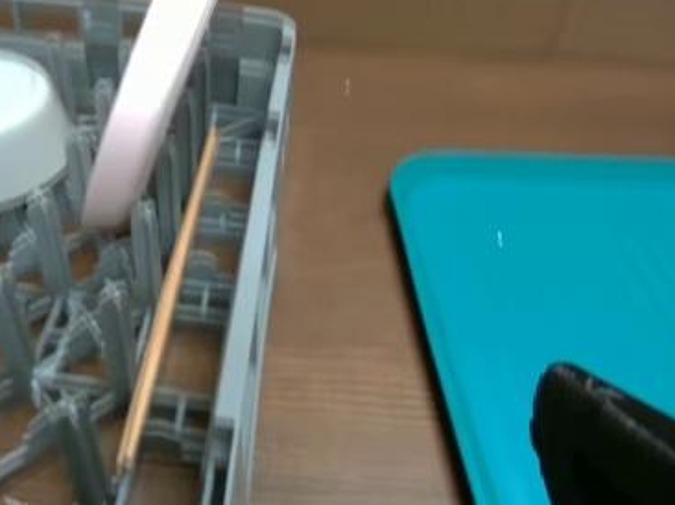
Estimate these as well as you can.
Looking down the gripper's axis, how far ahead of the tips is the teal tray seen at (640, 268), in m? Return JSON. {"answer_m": 0.267}
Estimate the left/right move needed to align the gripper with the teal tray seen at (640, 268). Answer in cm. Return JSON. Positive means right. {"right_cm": 26.7}
